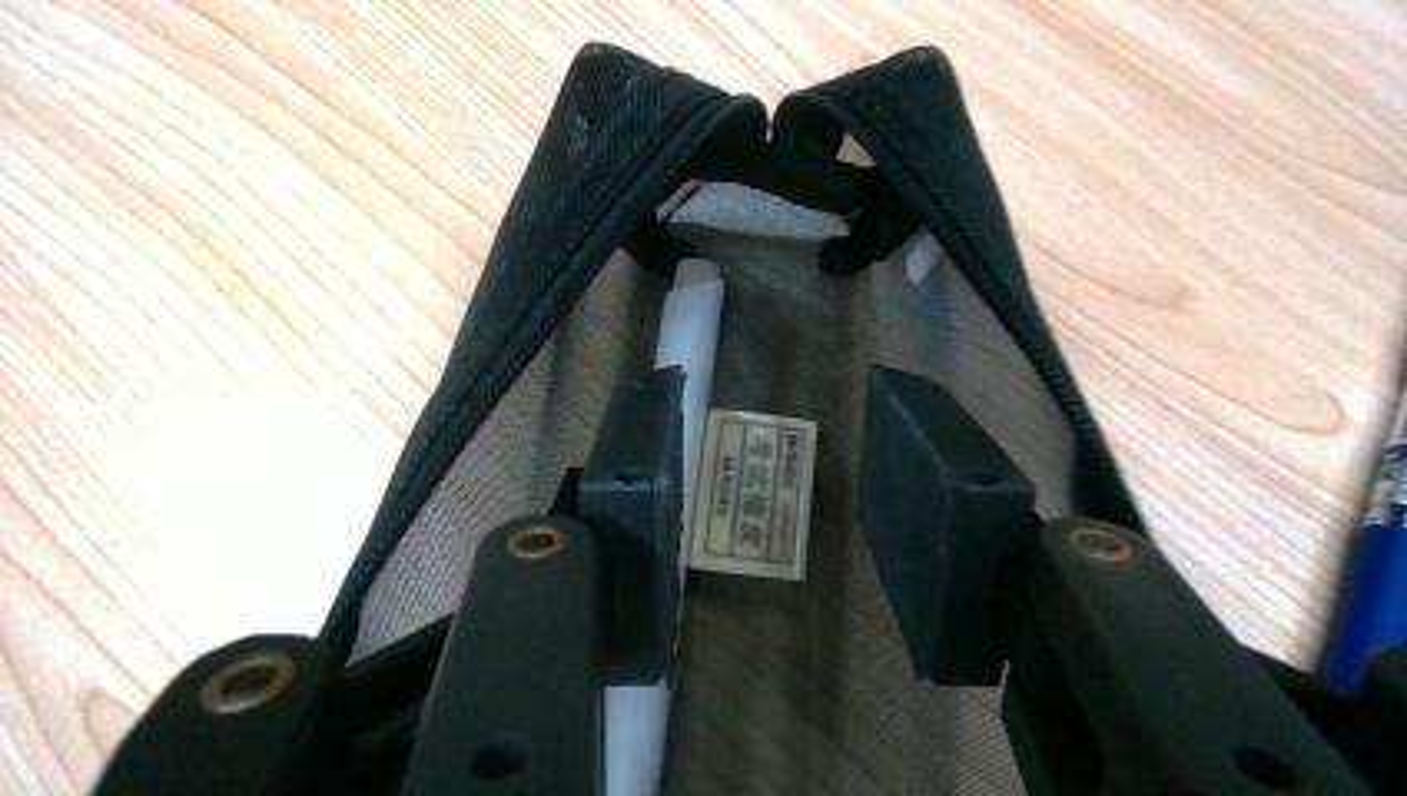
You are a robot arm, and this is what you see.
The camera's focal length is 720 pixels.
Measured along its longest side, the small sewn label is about 33 mm.
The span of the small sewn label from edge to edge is 23 mm.
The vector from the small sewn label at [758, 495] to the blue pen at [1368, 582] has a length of 124 mm.
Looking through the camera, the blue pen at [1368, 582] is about 144 mm away.
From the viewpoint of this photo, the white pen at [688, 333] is 154 mm away.
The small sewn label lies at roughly 148 mm from the camera.
